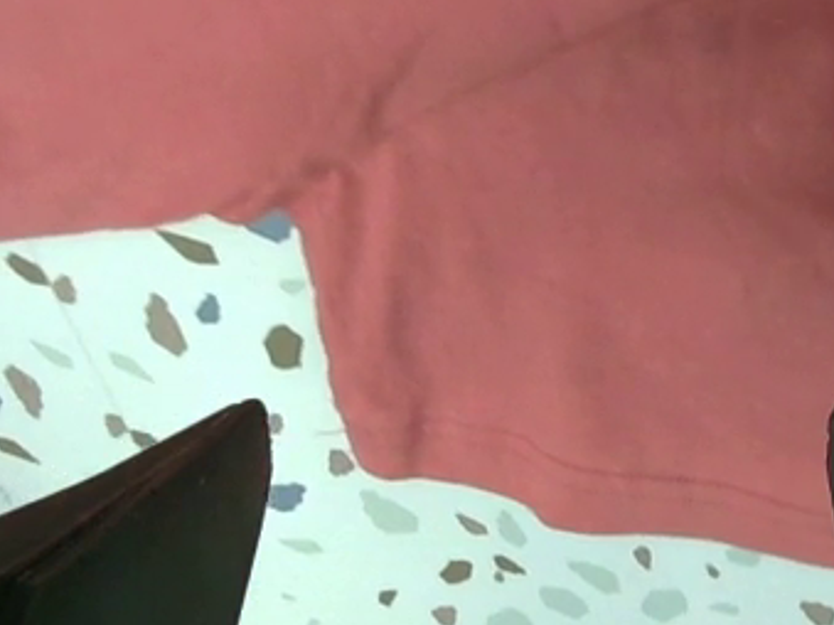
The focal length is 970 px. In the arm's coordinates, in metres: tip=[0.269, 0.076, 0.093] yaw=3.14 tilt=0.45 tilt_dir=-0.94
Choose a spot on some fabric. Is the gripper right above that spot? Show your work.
Fabric: pixel (648, 43)
Spot straight below the gripper: (655, 210)
Gap right in the picture ≈ -0.003 m
Gap up in the picture ≈ 0.039 m
Picture right, in the arm's axes = (cos(yaw), sin(yaw)) = (cos(3.14), sin(3.14)) = (-1.000, 0.002)
Picture up, in the arm's axes = (-sin(yaw), cos(yaw)) = (-0.002, -1.000)
Move = gap right × picture right + gap up × picture up = -0.003 × (-1.000, 0.002) + 0.039 × (-0.002, -1.000) = (0.003, -0.039) m
New position = tip + move = (0.269, 0.076) + (0.003, -0.039) = (0.272, 0.037) m
Distance to move = √(0.003² + (-0.039)²) = 0.039 m
Lined up (within 0.02 m)? 0.039 ≥ 0.02, so no
